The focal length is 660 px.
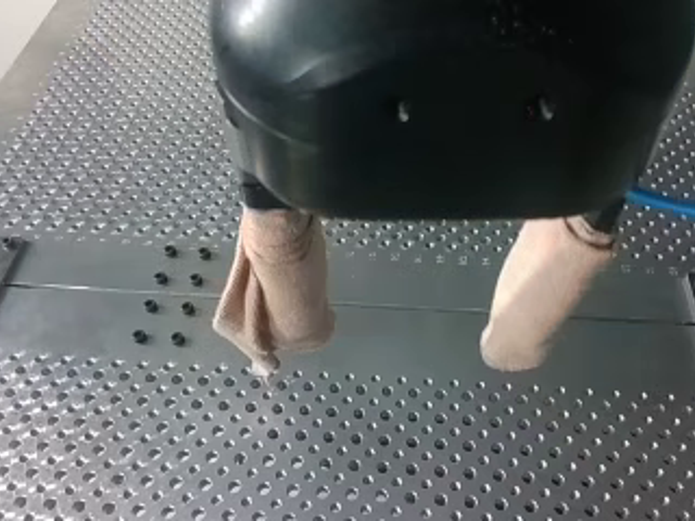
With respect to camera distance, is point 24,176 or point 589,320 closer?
point 589,320

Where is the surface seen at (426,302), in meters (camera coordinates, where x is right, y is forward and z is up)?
(0.067, 0.552, -0.036)

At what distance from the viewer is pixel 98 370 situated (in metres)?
0.518

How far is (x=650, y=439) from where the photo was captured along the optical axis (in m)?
0.468

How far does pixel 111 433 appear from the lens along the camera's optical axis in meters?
0.482

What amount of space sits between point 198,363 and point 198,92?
1.173 feet

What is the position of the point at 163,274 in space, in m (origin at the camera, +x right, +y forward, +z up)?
(-0.158, 0.576, -0.012)

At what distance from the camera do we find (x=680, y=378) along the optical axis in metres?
0.499

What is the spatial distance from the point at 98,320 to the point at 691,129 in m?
0.614

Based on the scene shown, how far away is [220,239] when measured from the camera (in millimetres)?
605

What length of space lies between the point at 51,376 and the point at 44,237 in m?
0.153

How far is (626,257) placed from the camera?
580 mm

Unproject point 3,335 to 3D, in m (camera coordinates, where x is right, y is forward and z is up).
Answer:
(-0.275, 0.542, -0.060)

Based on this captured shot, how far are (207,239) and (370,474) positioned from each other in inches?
10.50

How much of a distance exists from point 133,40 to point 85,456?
1.761 feet

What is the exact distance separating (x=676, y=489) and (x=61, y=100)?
2.298ft

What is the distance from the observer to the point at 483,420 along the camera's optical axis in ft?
1.576

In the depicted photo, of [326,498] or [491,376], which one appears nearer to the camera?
[326,498]

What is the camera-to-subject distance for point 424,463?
459mm

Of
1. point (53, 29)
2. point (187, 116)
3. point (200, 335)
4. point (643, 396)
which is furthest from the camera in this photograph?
point (53, 29)

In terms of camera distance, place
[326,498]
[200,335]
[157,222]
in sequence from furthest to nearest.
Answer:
1. [157,222]
2. [200,335]
3. [326,498]

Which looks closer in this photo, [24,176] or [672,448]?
[672,448]

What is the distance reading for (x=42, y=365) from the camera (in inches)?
20.56
